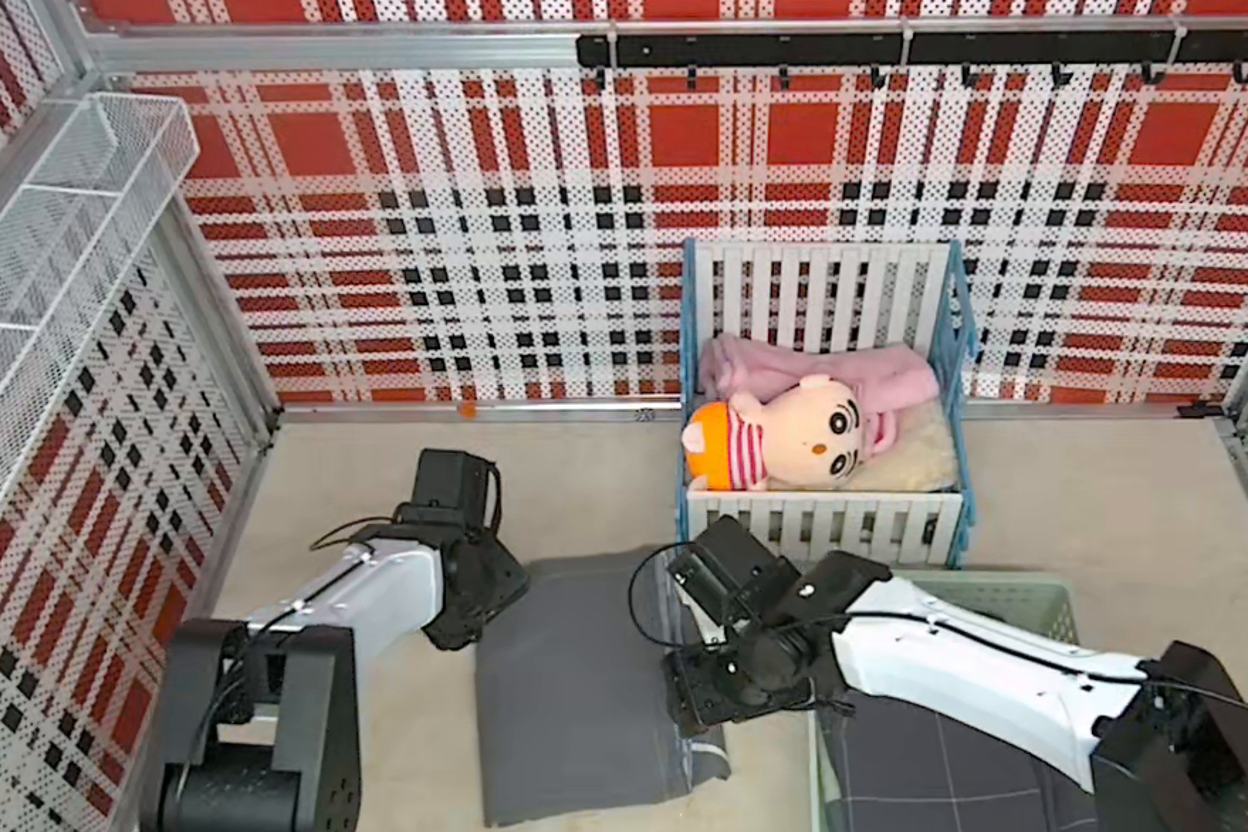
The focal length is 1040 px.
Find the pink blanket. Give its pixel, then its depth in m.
(730, 367), 1.083 m
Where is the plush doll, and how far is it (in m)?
(811, 432), 1.013 m
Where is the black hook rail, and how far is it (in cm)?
(1155, 50), 91.0 cm
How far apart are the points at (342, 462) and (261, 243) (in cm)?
25.6
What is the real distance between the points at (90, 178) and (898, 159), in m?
0.738
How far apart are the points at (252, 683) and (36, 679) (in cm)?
44.3
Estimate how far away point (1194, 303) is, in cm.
117.3
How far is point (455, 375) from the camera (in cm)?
127.0
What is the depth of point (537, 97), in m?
0.979
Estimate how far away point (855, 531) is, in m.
1.057
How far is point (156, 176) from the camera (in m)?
0.831
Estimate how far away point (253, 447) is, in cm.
126.7
